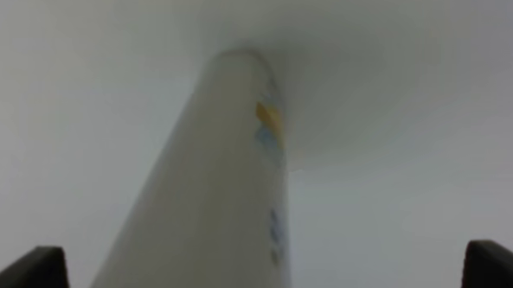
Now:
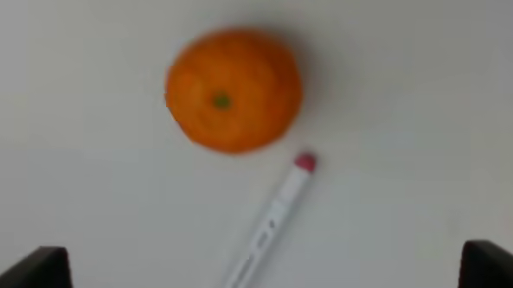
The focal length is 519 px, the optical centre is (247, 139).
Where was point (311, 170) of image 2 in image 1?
out of view
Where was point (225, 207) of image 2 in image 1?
out of view
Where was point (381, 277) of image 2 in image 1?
[27, 56]
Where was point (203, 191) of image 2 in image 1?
out of view
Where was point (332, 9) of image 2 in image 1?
out of view
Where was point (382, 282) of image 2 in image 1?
[33, 63]
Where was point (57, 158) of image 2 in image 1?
out of view
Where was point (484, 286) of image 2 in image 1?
on the gripper
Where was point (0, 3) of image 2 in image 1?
out of view
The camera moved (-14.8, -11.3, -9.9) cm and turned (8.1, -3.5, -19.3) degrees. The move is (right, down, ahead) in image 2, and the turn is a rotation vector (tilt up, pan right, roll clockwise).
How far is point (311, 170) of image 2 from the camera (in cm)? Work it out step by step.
In image 1: out of view, so can't triangulate
Estimated depth ≈ 31.6 cm
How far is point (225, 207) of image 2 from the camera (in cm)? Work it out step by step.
In image 1: out of view, so can't triangulate
Estimated depth ≈ 33.3 cm
